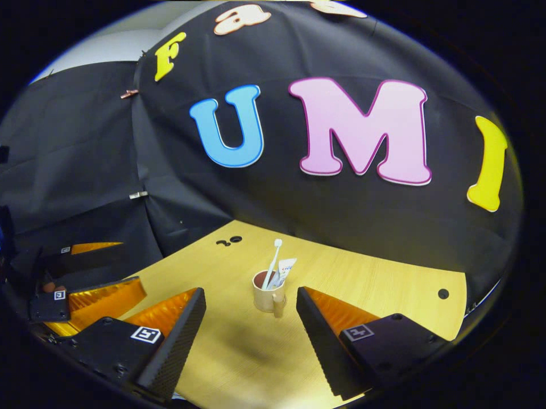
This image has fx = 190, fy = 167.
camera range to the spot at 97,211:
60.7 centimetres
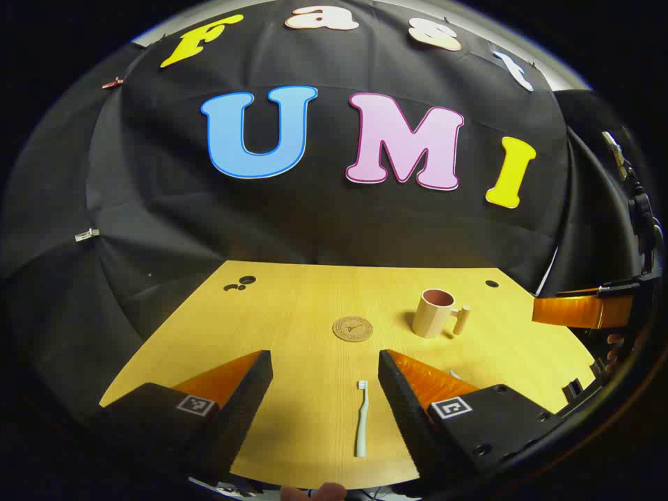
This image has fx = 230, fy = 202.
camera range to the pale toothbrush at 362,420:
23.8 centimetres
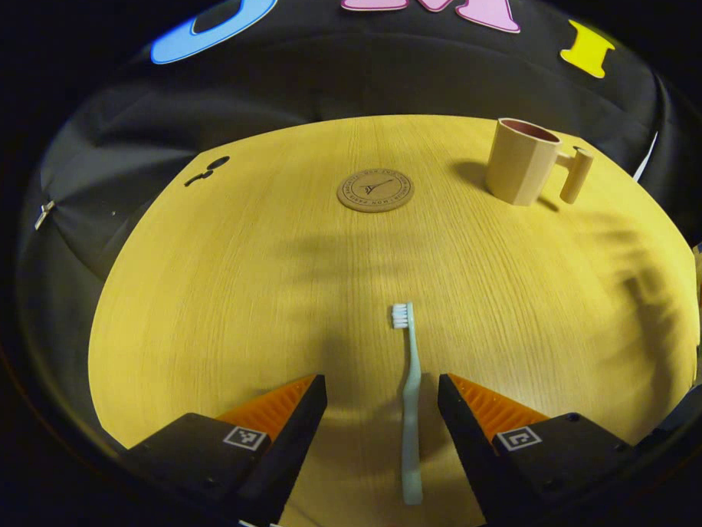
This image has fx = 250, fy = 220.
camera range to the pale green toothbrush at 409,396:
13.5 centimetres
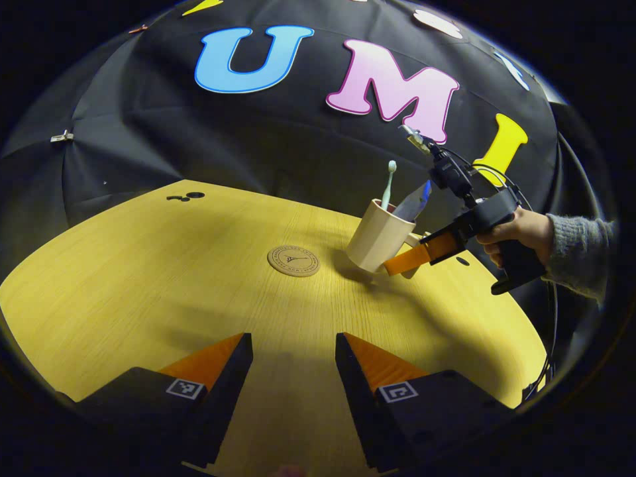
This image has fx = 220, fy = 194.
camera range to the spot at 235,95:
41.6 centimetres
